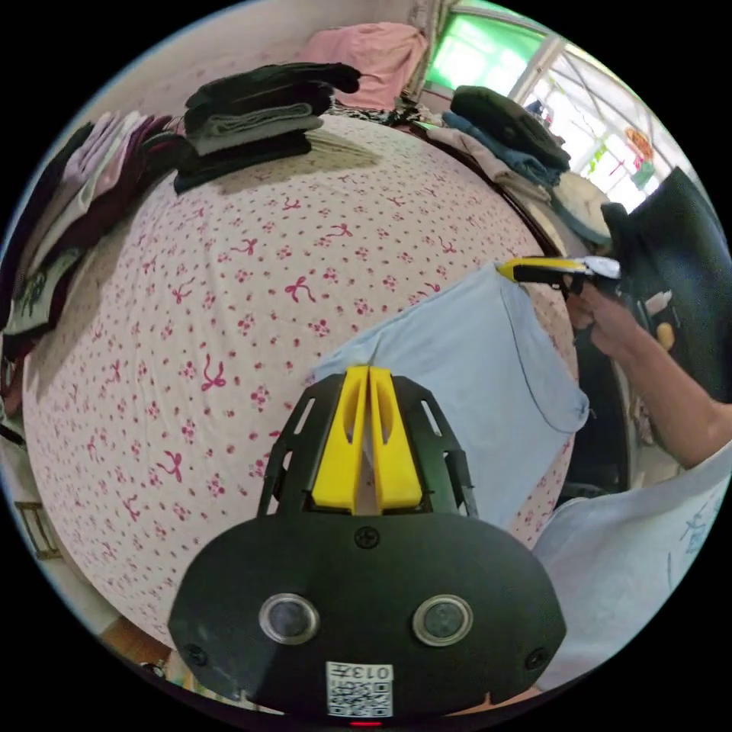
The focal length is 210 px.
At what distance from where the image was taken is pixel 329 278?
19.0 cm

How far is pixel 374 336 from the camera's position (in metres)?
0.184

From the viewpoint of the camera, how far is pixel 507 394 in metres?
0.191

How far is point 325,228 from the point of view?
206 millimetres

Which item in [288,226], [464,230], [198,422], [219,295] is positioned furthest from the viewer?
[464,230]

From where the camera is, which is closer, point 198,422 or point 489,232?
point 198,422

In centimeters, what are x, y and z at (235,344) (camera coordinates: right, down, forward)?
(-11.0, -2.3, 15.8)

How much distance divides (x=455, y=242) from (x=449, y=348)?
165 mm

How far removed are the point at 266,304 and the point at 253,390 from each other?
0.251 feet

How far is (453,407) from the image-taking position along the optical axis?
176 millimetres

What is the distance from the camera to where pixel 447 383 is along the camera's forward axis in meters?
0.182

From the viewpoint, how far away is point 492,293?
22.3cm

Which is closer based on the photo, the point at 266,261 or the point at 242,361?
the point at 242,361

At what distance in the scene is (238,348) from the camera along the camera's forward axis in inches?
6.22

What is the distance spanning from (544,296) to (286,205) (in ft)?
1.298

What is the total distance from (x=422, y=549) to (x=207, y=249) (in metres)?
0.292

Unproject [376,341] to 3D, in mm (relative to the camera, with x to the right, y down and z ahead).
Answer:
(7, -27, 184)

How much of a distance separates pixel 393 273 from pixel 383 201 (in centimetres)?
13.4

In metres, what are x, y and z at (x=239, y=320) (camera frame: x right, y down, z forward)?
(-0.112, -0.045, 0.164)

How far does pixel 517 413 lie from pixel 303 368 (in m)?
0.212

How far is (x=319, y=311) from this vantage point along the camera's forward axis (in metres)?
0.180

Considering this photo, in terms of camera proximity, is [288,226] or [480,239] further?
[480,239]

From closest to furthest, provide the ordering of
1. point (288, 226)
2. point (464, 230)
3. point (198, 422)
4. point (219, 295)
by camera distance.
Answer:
point (198, 422)
point (219, 295)
point (288, 226)
point (464, 230)
